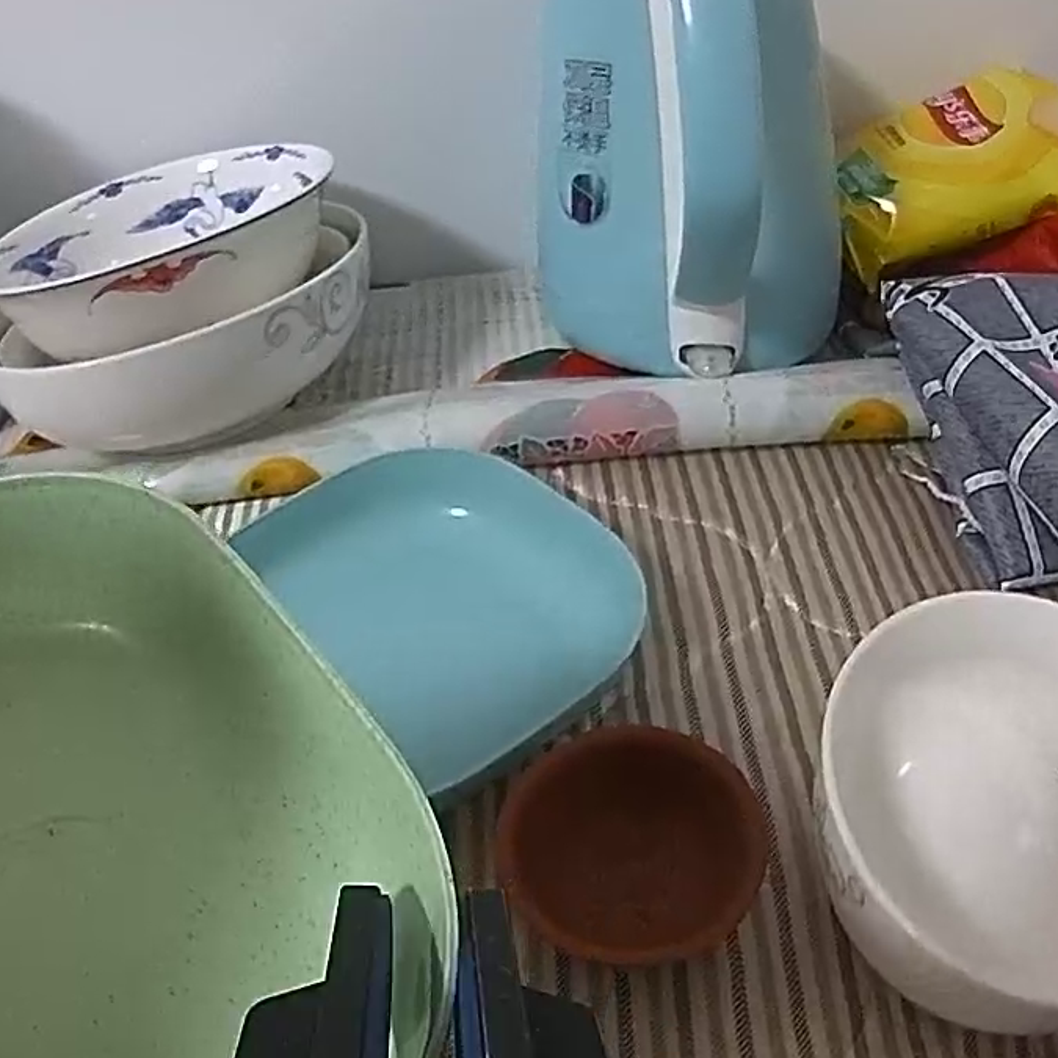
Which way should the camera pan to push the white bowl near (152,257) out of the frame as quickly as possible: left or right?
(a) right
(b) left
=> a
Which border of the image, left or right, is farther from the green plate near (66,803)?
(a) left
(b) right
=> b
